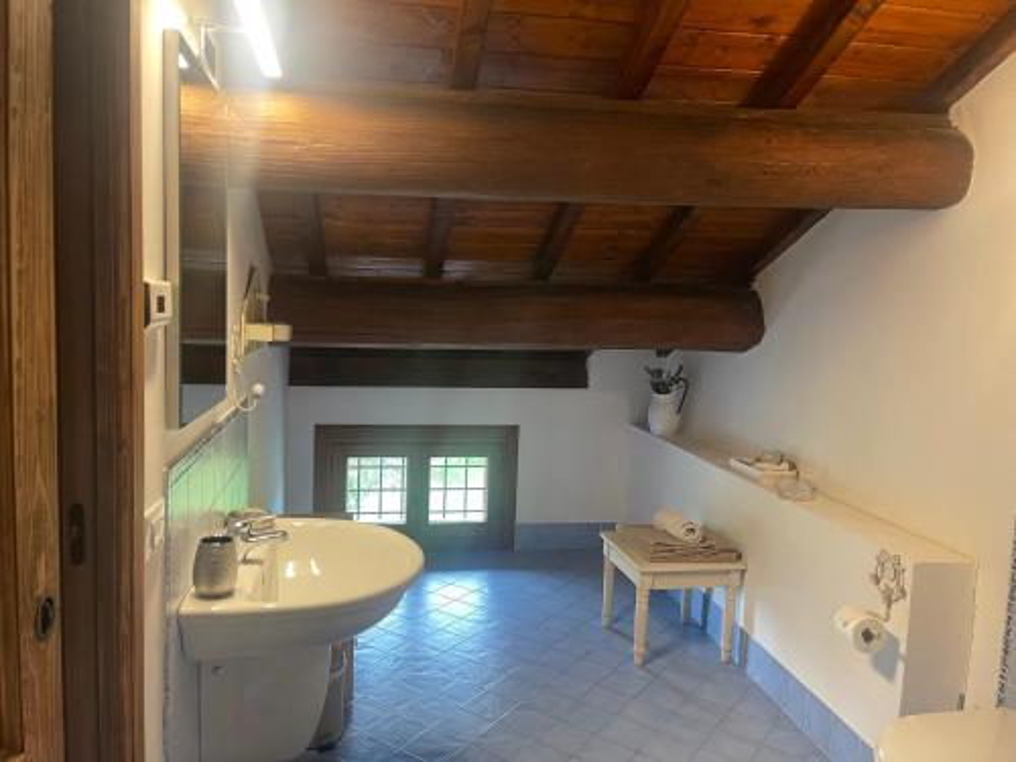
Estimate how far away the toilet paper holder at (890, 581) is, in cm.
242.2
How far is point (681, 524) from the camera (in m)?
3.465
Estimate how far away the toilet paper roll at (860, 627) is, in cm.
238.5
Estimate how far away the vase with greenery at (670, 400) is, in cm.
439.5
